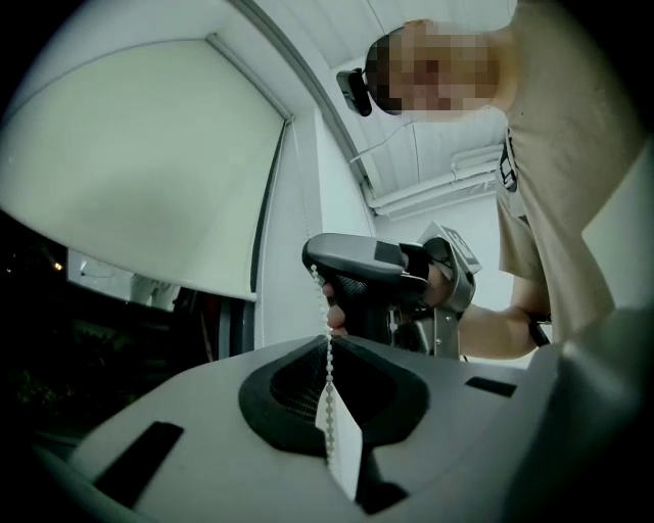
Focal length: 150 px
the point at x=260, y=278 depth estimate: 42.5 cm
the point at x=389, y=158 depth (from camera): 142.4 cm
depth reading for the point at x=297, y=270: 36.1 cm
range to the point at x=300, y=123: 70.1 cm
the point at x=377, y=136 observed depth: 119.6 cm
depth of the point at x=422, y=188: 136.5 cm
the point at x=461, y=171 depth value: 112.6 cm
